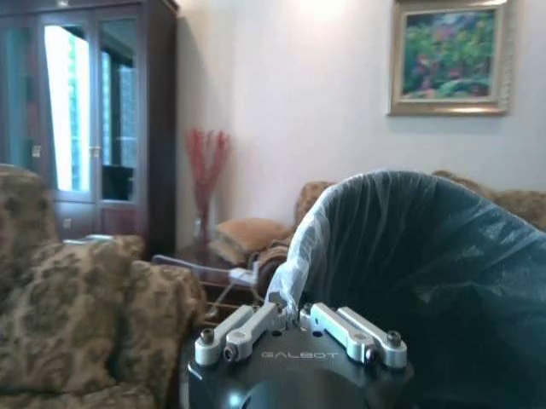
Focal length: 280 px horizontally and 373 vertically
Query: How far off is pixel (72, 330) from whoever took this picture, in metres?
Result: 0.847 metres
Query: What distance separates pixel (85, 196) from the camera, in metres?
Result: 2.280 metres
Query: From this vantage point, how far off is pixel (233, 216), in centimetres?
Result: 242.7 centimetres
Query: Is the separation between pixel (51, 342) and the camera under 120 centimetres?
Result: yes
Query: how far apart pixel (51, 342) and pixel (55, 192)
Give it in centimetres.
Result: 195.2 centimetres
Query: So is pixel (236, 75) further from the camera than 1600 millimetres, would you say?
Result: yes
